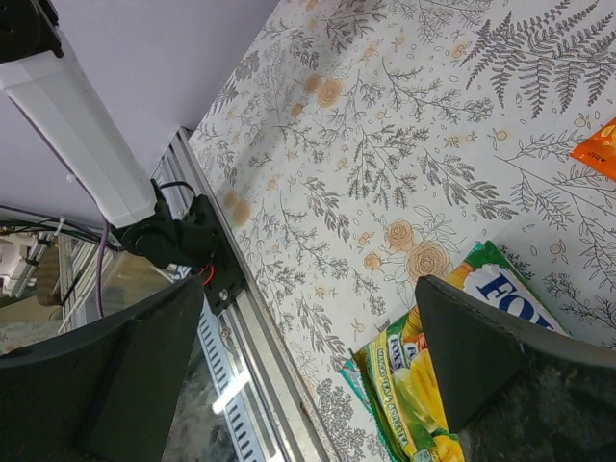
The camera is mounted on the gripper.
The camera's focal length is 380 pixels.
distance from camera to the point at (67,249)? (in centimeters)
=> 102.6cm.
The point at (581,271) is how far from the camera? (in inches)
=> Depth: 10.3in.
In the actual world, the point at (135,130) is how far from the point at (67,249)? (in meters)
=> My estimate is 0.526m.
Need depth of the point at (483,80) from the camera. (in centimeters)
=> I'd say 34.4cm.
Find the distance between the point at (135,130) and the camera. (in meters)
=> That's 0.701m.
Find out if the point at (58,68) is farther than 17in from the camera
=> no
